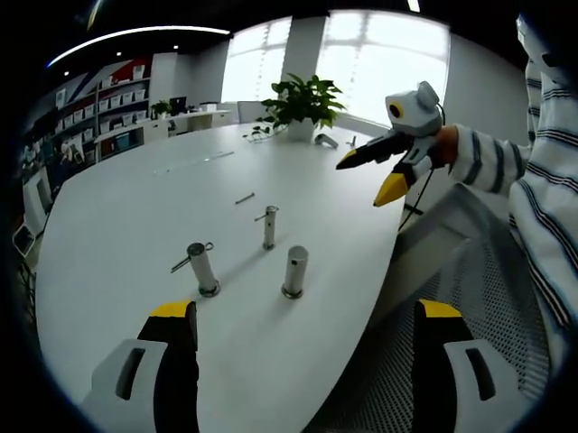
Is the surface at (442, 237) nearer to the camera than the surface at (209, 97), or the other way round?
A: the surface at (209, 97) B: the surface at (442, 237)
=> B
Give the depth of the surface at (165, 215) relative to the camera.
A: 0.286 metres B: 0.131 metres C: 0.028 metres D: 0.060 metres
=> A
Compared to the surface at (251, 360), how much farther from the lens is the surface at (285, 175)?
A: 0.662 metres B: 1.214 metres C: 0.197 metres D: 0.361 metres
=> D
For this photo, is the surface at (158, 187) or the surface at (315, 374) closer to the camera?
A: the surface at (315, 374) B: the surface at (158, 187)
=> A
Can you estimate how far the surface at (315, 374) is from the surface at (442, 237)?
A: 1.038 metres B: 0.270 metres C: 0.529 metres D: 0.138 metres
=> B
